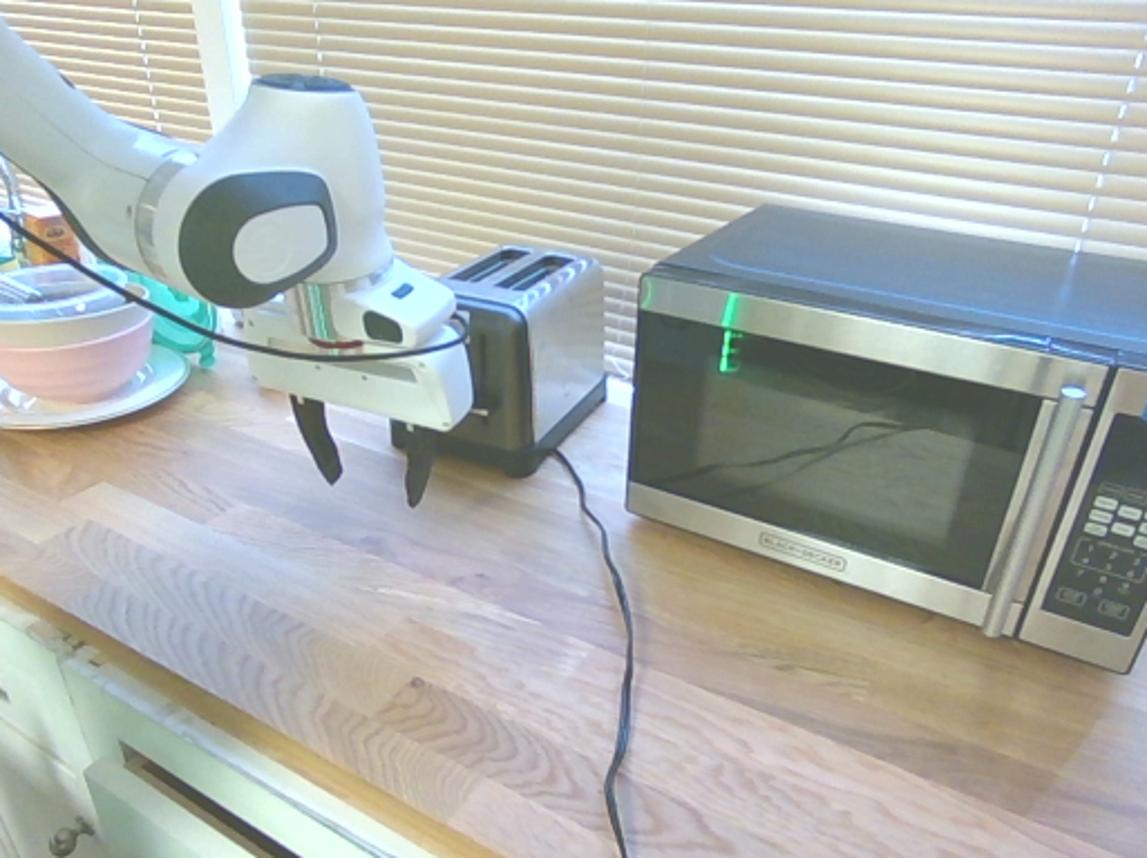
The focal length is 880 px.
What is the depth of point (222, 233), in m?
0.521
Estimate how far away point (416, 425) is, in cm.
70.4
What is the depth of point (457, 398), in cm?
67.1
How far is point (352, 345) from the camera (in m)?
0.666
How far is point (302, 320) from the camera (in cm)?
64.6
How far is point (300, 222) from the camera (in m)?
0.553
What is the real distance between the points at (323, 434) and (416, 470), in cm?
9.4
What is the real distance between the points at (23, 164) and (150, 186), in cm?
8.3
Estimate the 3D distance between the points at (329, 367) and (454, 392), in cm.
11.1
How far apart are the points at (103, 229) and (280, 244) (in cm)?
12.4
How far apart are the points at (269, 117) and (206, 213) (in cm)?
8.0
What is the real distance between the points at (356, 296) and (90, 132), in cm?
19.2
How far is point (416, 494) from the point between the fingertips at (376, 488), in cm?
5.3
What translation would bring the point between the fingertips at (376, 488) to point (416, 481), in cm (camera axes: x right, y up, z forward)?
4.2, 0.7, -4.4
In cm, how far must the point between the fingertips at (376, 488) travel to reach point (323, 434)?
6.7
